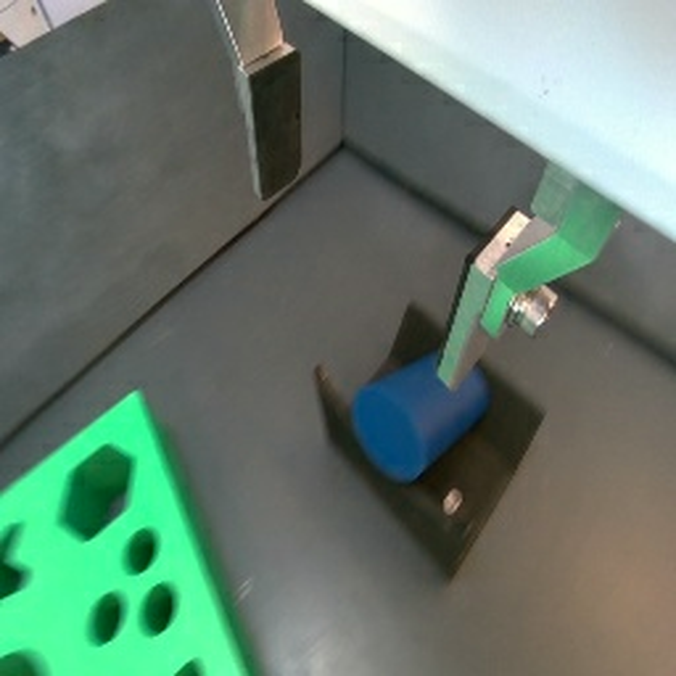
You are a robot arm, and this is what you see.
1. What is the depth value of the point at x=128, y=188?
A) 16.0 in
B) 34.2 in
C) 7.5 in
A)
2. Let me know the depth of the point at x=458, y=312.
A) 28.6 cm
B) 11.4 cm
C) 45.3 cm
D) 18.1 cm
B)
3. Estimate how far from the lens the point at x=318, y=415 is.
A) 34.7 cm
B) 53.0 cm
A)
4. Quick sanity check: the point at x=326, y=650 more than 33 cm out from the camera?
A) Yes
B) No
B)
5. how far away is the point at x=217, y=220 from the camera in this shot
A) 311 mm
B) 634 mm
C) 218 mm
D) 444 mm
D)
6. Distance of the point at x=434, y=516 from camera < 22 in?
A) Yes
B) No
A)
